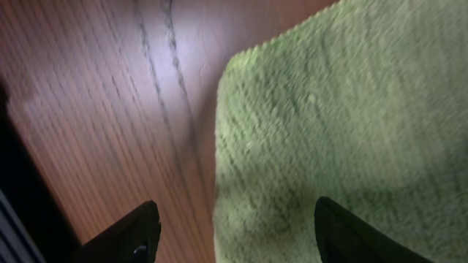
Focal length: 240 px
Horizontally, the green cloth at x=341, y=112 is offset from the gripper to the right.
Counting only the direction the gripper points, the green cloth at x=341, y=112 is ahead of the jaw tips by 1.7 centimeters.
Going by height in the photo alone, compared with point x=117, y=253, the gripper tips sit higher.
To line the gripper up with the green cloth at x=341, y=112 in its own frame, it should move 4.4 centimeters to the right and 3.9 centimeters up.
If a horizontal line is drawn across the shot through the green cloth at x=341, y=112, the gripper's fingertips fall below it.
